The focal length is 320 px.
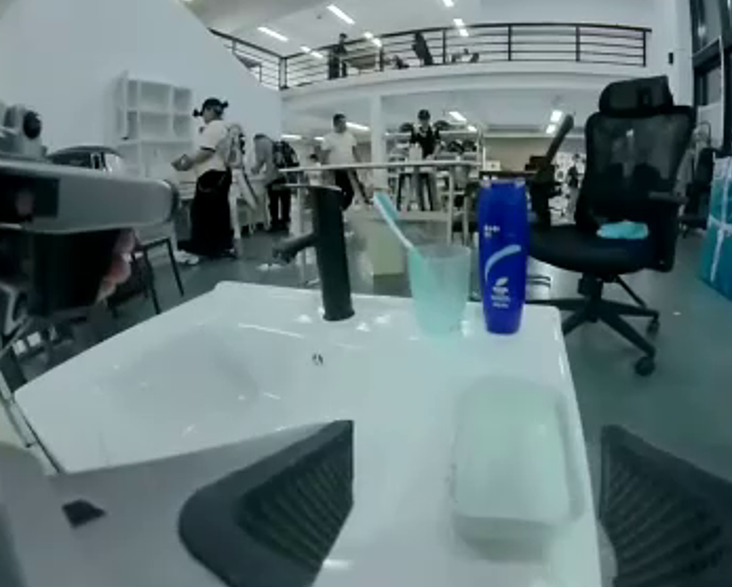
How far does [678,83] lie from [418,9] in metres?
4.720

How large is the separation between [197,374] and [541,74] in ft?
18.932

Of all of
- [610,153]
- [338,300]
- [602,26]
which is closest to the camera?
[338,300]

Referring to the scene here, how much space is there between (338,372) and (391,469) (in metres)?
0.143

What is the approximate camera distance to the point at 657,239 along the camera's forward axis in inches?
30.32

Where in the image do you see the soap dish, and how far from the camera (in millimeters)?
[511, 467], 186 millimeters

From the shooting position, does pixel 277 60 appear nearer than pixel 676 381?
No

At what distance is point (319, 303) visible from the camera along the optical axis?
51.1cm

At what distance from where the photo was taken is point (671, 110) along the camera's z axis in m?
0.727

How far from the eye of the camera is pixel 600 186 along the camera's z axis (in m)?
1.059

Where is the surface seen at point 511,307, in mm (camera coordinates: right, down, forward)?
(160, 18, 331)

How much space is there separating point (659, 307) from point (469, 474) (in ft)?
5.842

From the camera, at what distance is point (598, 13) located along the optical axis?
3.207 metres

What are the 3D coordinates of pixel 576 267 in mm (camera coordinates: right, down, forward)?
(637, -74, 827)

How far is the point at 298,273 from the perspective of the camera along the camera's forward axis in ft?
8.128

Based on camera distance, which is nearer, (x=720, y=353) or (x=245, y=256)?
(x=720, y=353)

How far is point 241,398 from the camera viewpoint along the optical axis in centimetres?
32.4

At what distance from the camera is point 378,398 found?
0.295 metres
